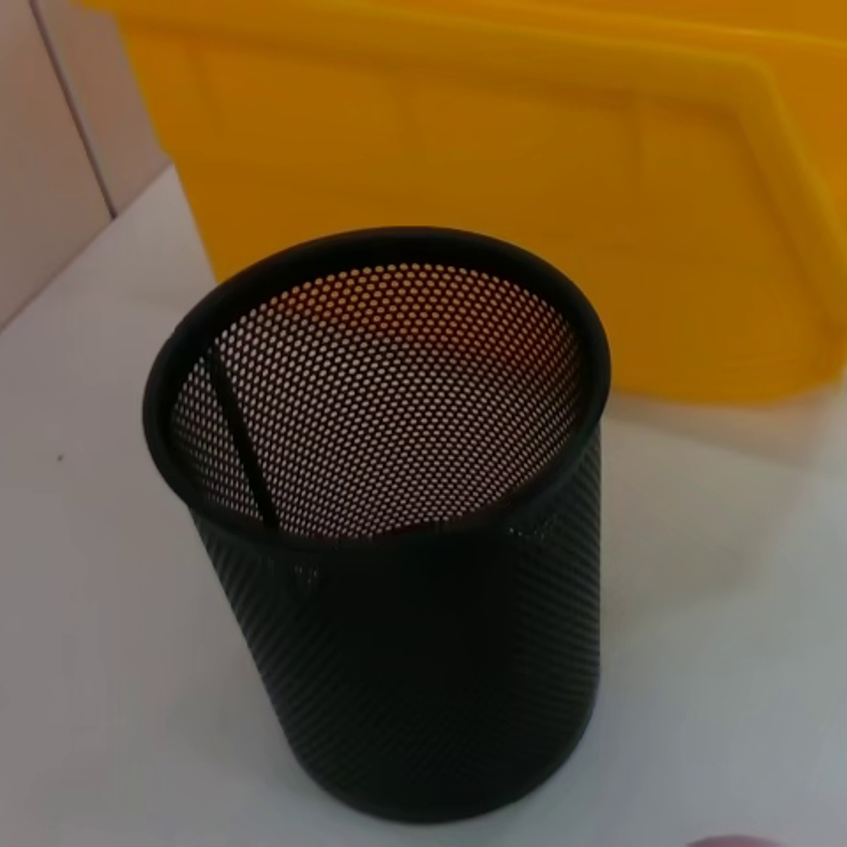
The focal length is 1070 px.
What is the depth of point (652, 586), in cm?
27.8
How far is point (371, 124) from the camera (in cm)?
27.9
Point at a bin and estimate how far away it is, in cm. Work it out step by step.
Position in the image: (374, 410)
Edges: (307, 245), (555, 767)
Apparent size = √((555 - 307)² + (767 - 245)²) = 578 px
True size ≈ 12.6 cm
Distance from the camera = focal length × true size / apparent size = 1070 × 12.6 / 578 = 23.3 cm
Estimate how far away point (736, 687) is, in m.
0.26
